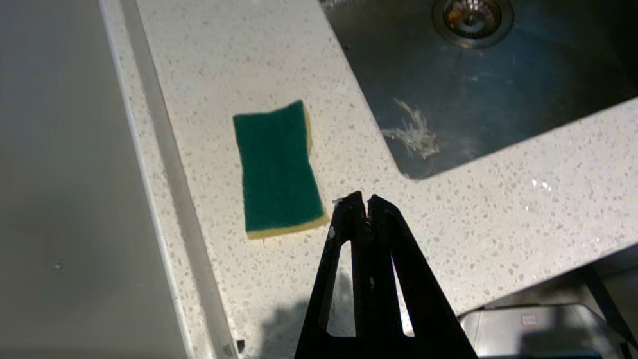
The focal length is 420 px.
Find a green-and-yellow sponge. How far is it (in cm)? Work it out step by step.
Pixel: (278, 169)
Edges: (242, 177), (309, 163)
Size in pixels = √((309 - 242)² + (177 - 163)²) = 68 px
True size ≈ 5.2 cm
Depth = focal length · true size / size in pixels = 420 · 5.2 / 68 = 32.1 cm
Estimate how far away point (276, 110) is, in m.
0.327
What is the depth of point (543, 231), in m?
0.297
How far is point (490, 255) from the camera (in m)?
0.294
